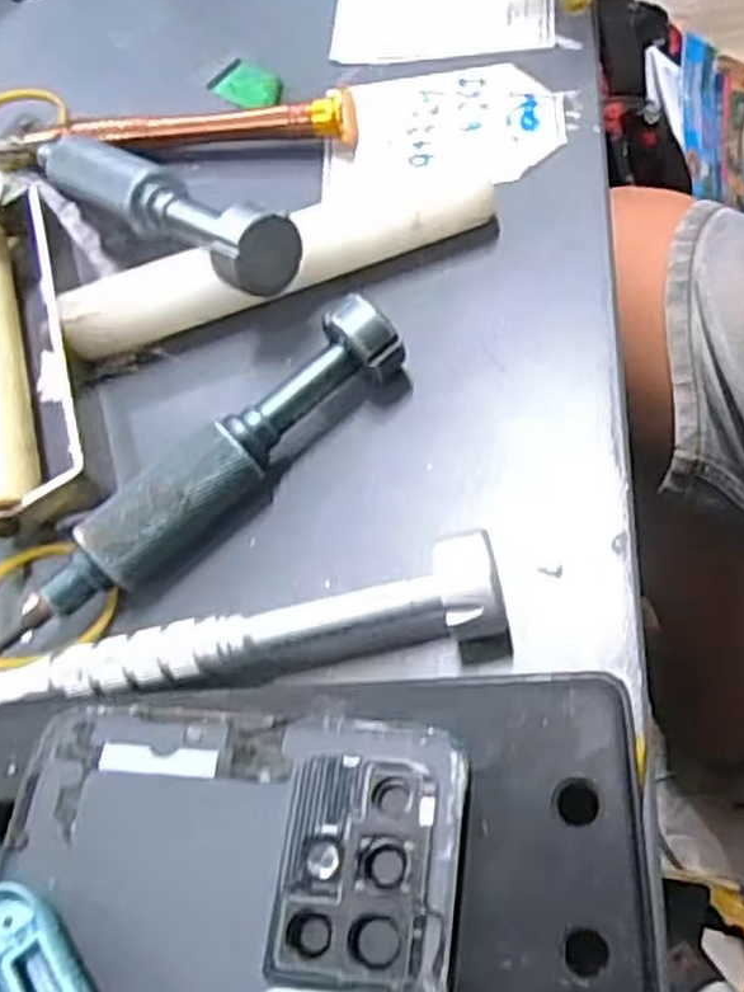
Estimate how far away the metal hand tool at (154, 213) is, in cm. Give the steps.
Opposite edges: (44, 144), (299, 271)
Real size parallel to the image plane ≈ 6.4 cm
Size in pixels = √((299 - 44)² + (271 - 144)²) = 285 px
Focal length ≈ 890 px
Distance from the camera = focal length × real size / size in pixels = 890 × 6.4 / 285 = 20.0 cm
